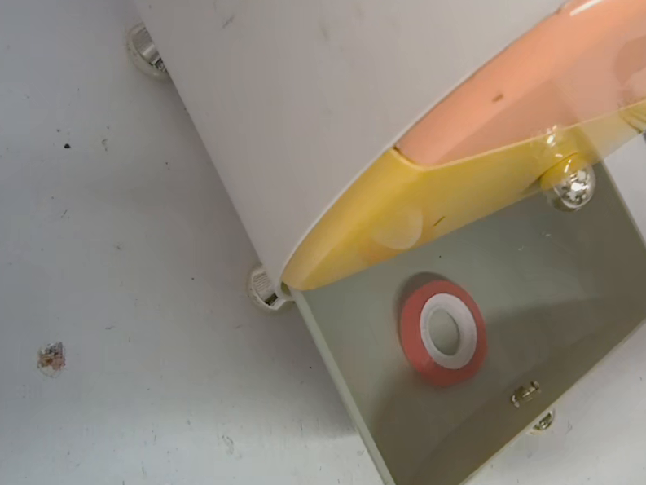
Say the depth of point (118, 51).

30.4 centimeters

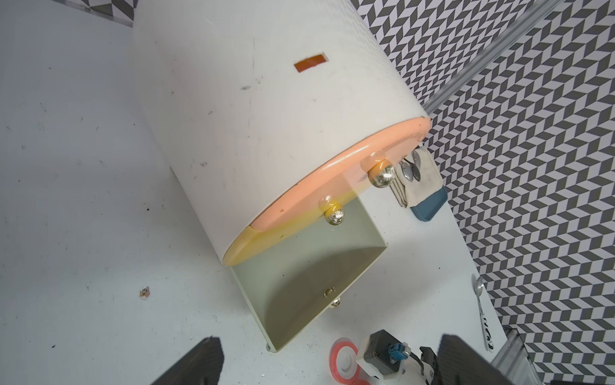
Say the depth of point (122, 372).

21.1 centimeters

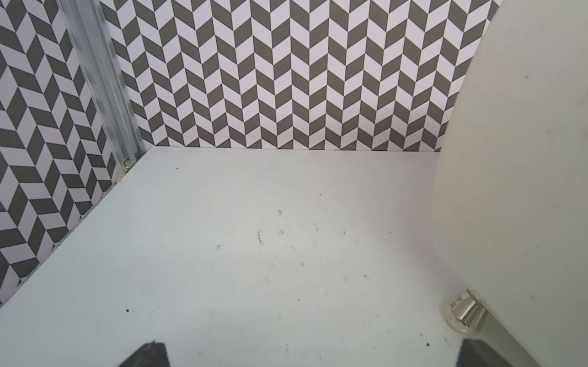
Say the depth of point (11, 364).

22.6 centimeters

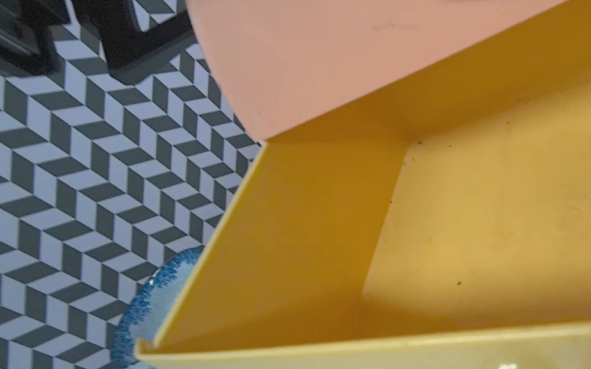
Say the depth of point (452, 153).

20.9 centimeters

